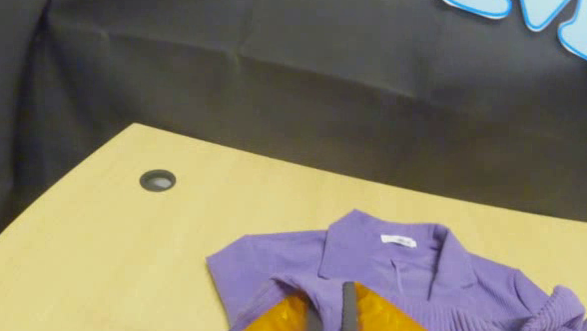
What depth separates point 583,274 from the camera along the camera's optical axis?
0.360m

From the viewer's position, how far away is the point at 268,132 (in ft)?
1.883

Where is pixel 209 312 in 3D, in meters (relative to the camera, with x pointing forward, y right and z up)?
(0.295, -0.092, -0.174)

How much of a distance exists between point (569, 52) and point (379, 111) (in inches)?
14.19

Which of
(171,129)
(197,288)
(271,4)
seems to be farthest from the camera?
(171,129)

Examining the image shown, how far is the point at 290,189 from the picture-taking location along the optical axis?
51.2 cm

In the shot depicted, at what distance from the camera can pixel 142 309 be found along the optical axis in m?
0.280

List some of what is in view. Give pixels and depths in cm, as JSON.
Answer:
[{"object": "pale worktop", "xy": [93, 265], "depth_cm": 31.1}, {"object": "purple garment", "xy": [432, 285], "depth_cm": 34.0}]

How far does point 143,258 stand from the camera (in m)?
0.341

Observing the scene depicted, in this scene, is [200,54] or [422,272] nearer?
[422,272]

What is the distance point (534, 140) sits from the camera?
451 mm

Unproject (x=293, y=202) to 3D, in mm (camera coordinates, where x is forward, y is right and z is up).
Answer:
(483, -1, -64)

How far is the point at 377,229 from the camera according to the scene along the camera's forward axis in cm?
42.5

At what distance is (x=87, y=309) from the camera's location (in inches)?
10.14

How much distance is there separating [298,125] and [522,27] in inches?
16.78

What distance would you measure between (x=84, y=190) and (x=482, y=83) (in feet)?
2.152

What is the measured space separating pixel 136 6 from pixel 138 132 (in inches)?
11.14

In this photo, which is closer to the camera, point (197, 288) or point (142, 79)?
point (197, 288)
